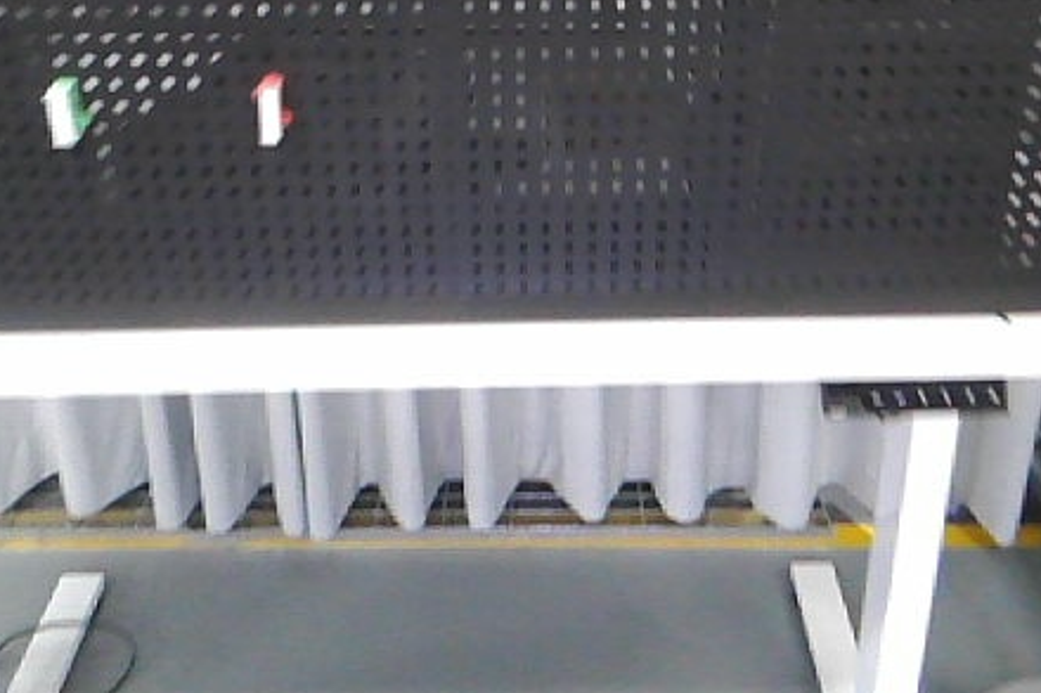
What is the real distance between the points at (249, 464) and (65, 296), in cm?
105.5
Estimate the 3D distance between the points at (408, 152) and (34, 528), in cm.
141.6
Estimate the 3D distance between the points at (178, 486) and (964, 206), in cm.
138.0
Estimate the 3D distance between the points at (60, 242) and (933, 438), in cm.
84.9
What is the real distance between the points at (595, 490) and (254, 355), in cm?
106.5
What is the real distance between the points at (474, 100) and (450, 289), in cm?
14.5
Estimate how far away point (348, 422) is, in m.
1.777
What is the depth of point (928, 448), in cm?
118.6
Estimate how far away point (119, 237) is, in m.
0.800
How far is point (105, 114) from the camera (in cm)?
75.6
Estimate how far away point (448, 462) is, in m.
1.837
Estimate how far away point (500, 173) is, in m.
0.782
